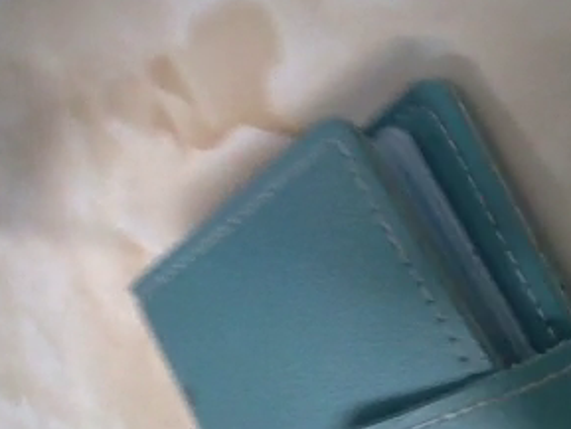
- the spot at pixel <419, 165> camera distance: 11 cm
- the strap located at <528, 394> range from camera: 10 cm
- distance camera to the spot at pixel <174, 85>: 16 cm
- foreground pick, the spot at pixel <568, 22> vs the spot at pixel <287, 64>: the spot at pixel <568, 22>
- depth order the spot at pixel <101, 331> vs the spot at pixel <303, 428> - farther: the spot at pixel <101, 331>
